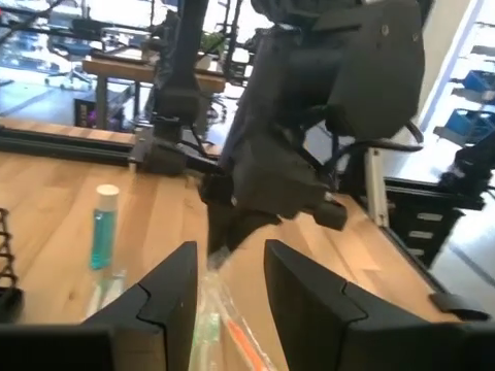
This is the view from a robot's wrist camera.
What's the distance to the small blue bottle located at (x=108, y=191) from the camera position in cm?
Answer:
Around 33.8 cm.
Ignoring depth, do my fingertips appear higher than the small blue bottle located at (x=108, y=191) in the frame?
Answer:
No.
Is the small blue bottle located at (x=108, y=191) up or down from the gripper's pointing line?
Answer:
Down.
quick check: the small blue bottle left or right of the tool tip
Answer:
Left.
